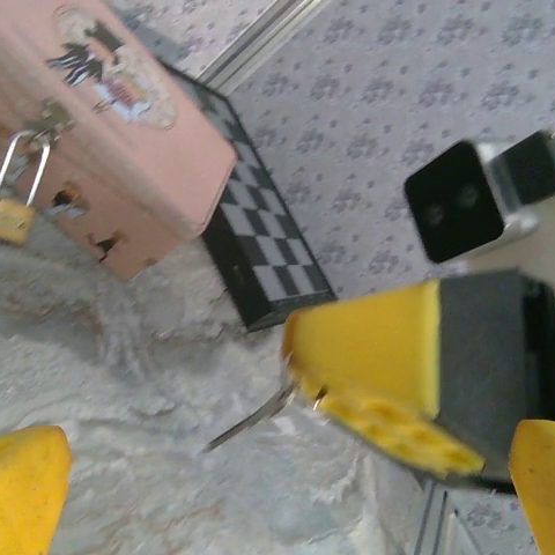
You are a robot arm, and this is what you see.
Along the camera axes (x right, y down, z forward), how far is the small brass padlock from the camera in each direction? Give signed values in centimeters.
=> (-17.7, -3.7, 29.0)
